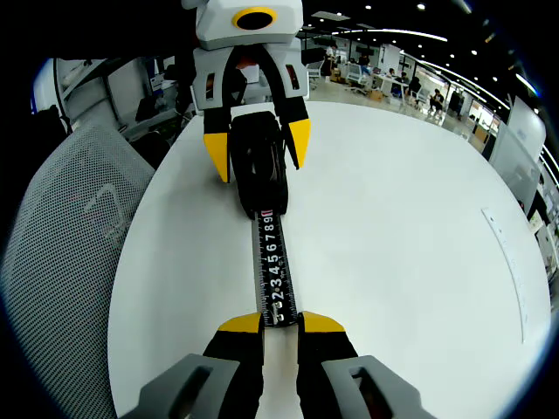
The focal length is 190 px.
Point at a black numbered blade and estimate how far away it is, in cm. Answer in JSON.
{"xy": [276, 288], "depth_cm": 12.8}
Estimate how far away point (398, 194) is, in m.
0.208
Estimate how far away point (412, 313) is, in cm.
11.9
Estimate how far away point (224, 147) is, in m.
0.155
